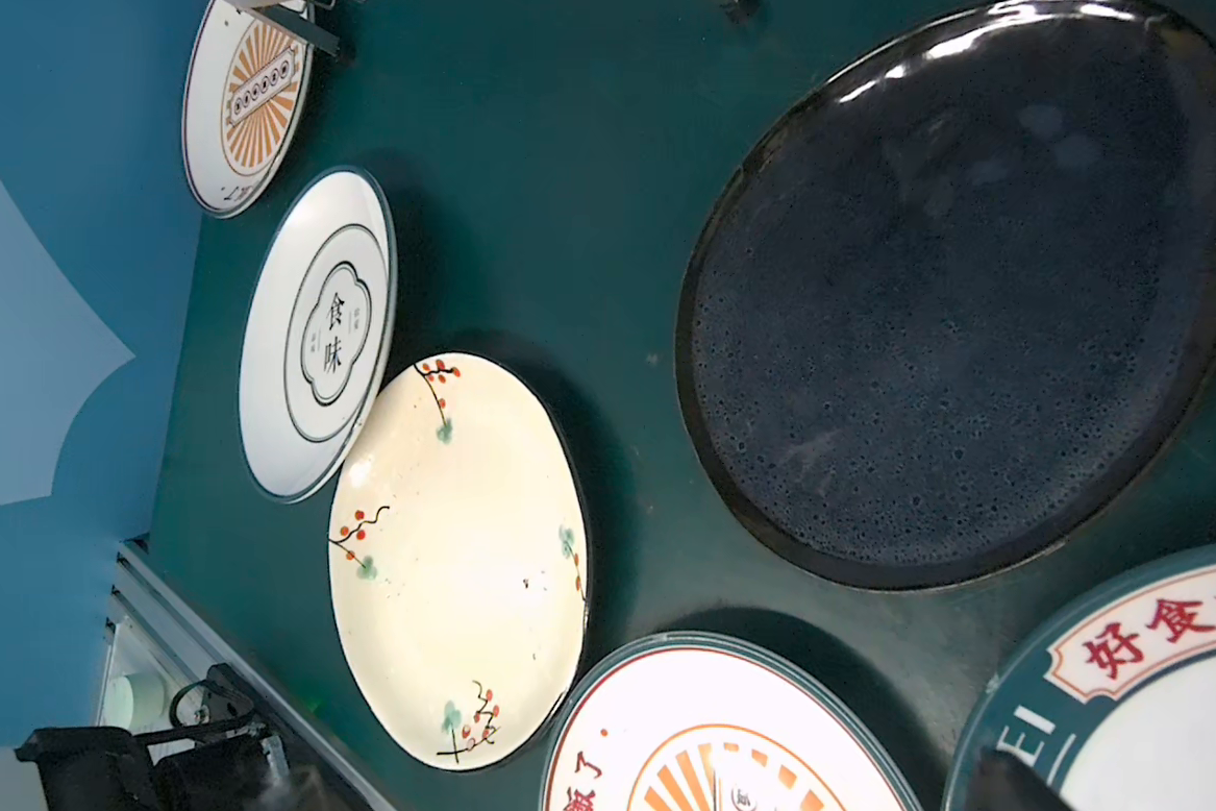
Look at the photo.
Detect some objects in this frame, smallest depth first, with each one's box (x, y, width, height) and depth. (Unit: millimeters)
cream floral plate: [327, 353, 263, 417]; 374 mm
white plate with green rim: [238, 167, 157, 334]; 468 mm

